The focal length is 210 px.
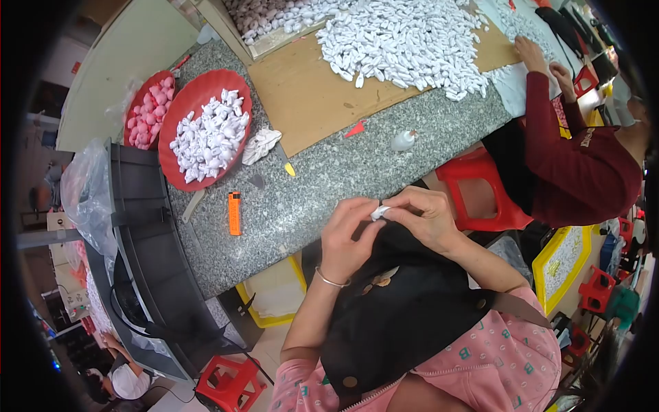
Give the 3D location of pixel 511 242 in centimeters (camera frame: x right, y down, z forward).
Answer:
(88.3, 19.4, 80.0)

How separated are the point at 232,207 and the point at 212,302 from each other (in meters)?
1.207

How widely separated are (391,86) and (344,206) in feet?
0.774

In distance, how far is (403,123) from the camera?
1.109 feet

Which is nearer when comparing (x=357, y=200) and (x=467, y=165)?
(x=357, y=200)

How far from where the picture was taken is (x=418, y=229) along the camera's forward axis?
26.1 cm

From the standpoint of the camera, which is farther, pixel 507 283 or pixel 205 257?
pixel 205 257

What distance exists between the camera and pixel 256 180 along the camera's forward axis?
357 millimetres

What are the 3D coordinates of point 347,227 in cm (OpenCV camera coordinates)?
(1.1, 2.9, 26.7)

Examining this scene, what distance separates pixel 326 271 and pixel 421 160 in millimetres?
238

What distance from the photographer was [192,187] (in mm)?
350

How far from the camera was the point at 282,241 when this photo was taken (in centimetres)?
36.2

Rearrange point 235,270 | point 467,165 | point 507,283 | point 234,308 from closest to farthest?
1. point 507,283
2. point 235,270
3. point 467,165
4. point 234,308

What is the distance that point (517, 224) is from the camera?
1.767ft

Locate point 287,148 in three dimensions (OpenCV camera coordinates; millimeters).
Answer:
(-89, -96, 350)

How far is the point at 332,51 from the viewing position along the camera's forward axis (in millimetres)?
313

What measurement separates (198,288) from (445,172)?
108.2cm

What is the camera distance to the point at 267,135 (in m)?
0.333

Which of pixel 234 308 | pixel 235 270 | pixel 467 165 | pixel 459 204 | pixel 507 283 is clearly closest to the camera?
pixel 507 283

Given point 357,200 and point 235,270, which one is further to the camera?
point 235,270

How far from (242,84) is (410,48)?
0.320 metres

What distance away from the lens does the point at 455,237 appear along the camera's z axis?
0.257 metres

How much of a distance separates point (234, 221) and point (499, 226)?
913 mm
